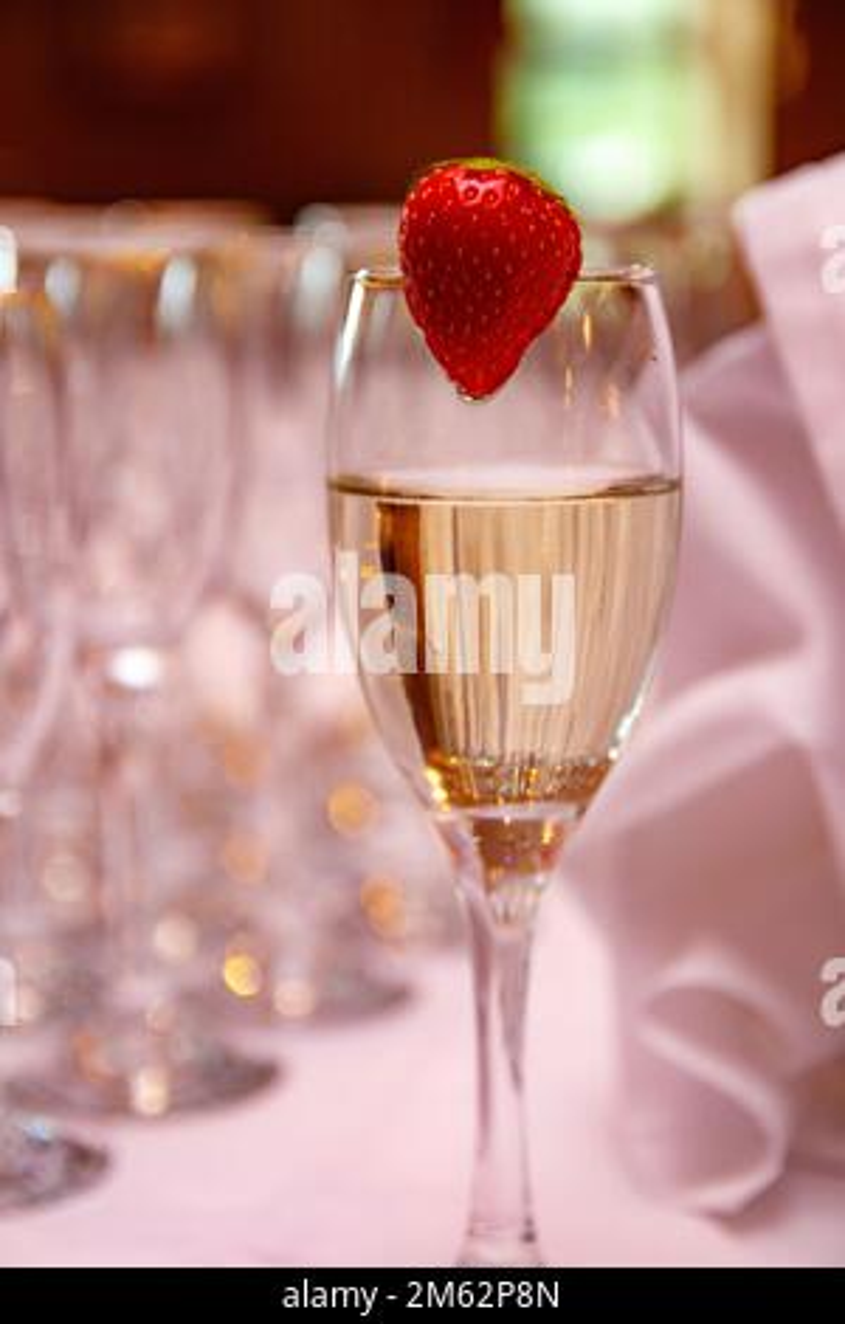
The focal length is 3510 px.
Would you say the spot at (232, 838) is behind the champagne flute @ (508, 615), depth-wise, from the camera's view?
Yes.
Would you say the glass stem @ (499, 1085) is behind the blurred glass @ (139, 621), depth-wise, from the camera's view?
No.
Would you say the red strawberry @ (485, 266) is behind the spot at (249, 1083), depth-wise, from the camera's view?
No.
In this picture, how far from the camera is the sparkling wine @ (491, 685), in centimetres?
Approximately 58.3 centimetres.
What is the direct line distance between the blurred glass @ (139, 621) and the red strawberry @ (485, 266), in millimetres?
Approximately 234 millimetres.
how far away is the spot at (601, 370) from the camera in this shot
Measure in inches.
Approximately 22.9 inches.
